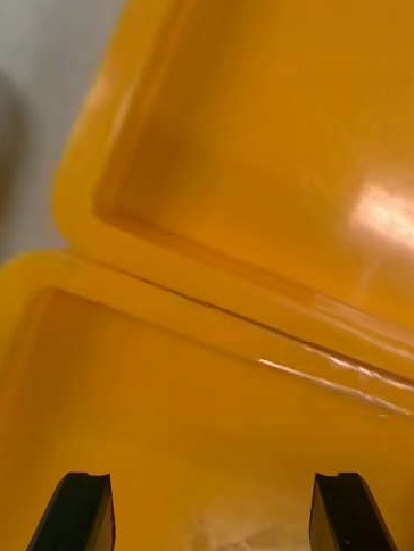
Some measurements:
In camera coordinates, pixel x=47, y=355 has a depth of 25 centimeters.
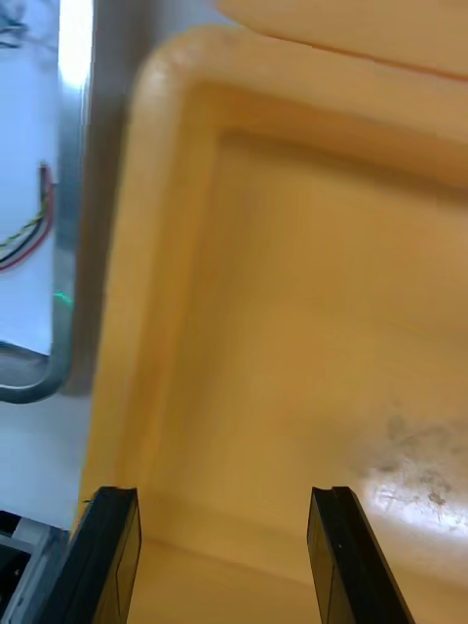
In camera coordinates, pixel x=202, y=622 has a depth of 22 centimeters.
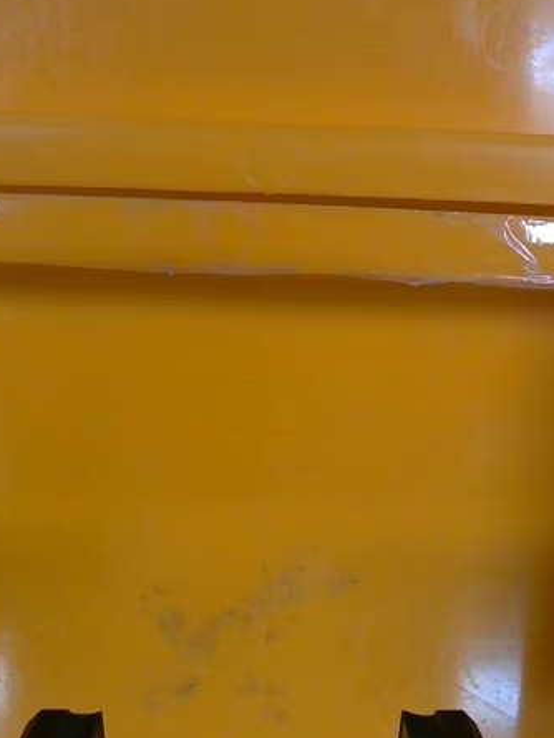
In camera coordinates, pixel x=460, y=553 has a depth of 24 centimeters.
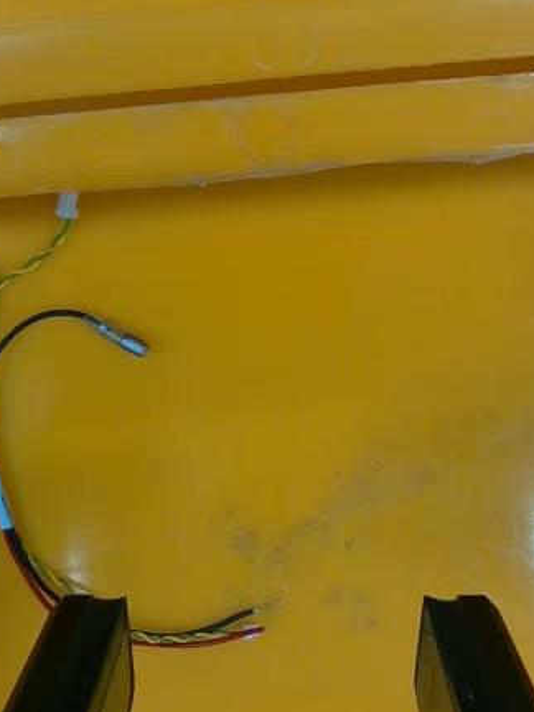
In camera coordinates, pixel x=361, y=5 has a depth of 12 centimeters.
